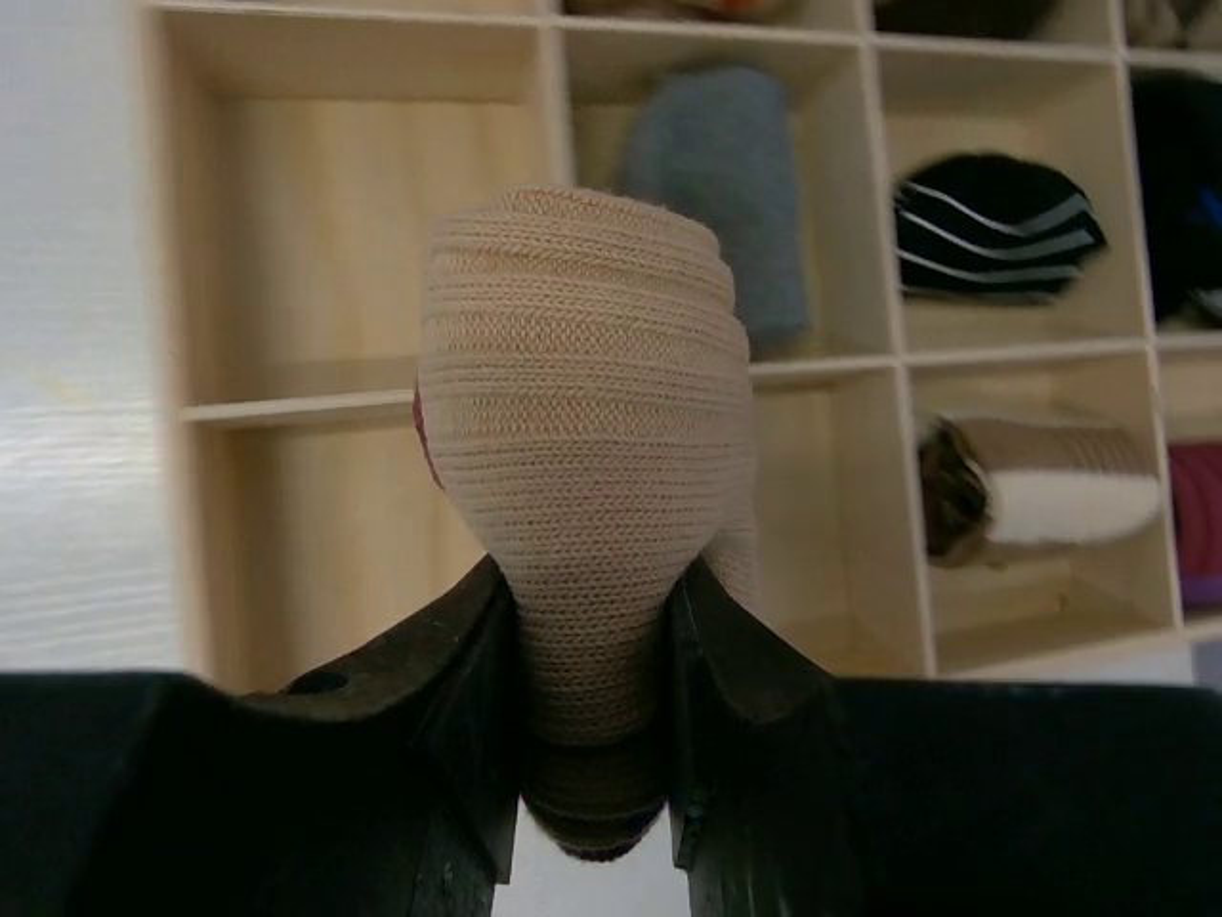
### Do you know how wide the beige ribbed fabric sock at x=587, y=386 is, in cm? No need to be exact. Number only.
5

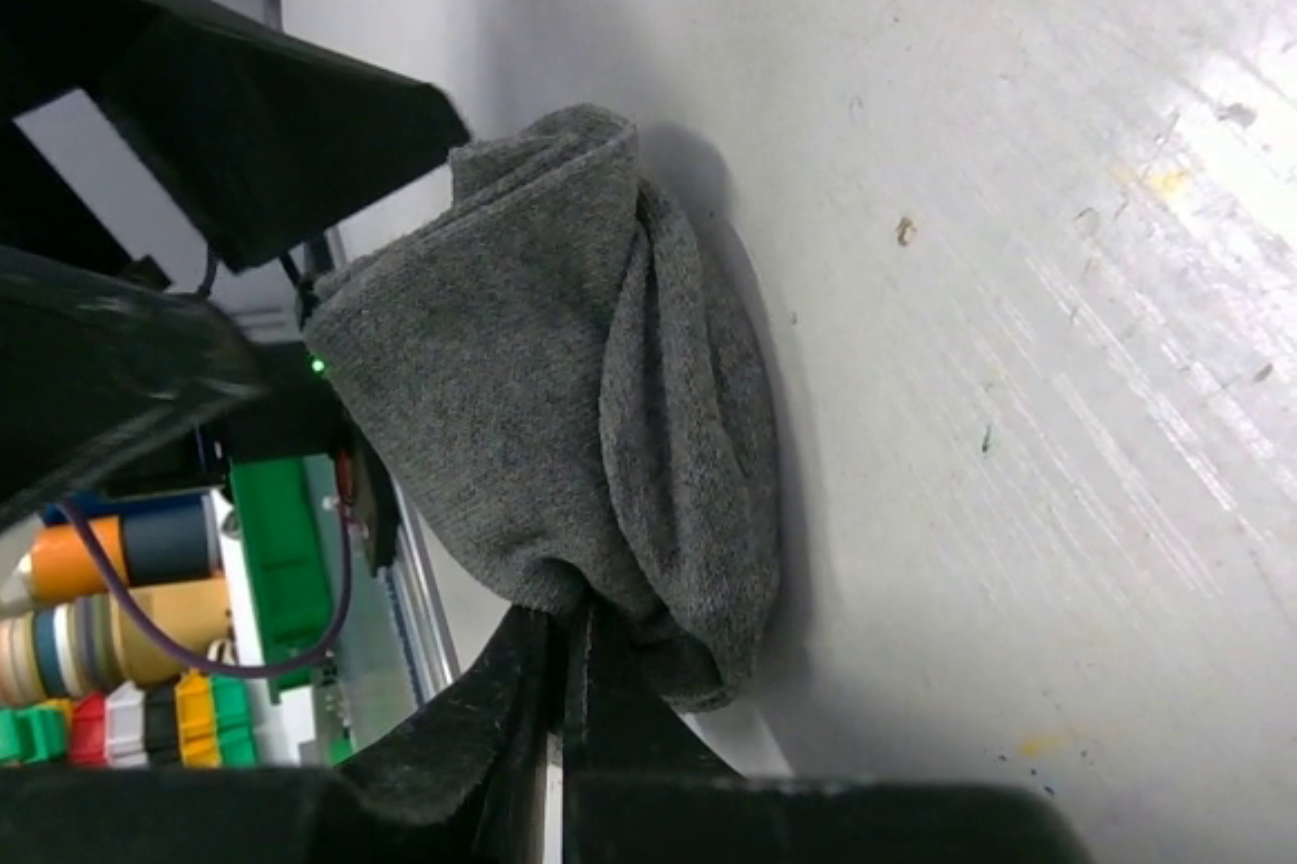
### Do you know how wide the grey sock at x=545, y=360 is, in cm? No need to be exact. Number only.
6

